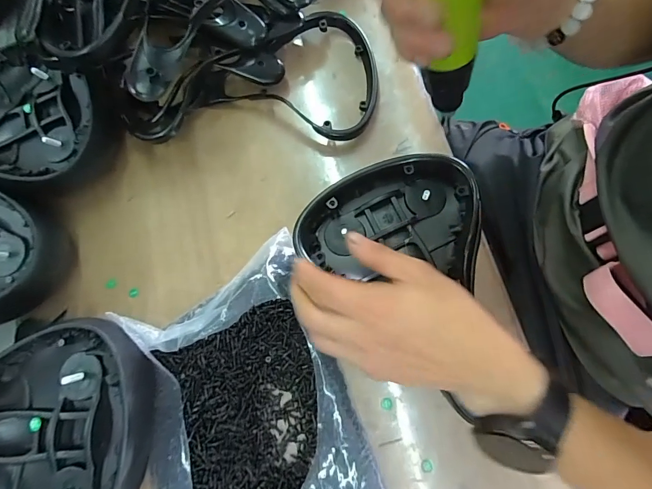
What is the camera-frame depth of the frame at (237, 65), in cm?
45.6
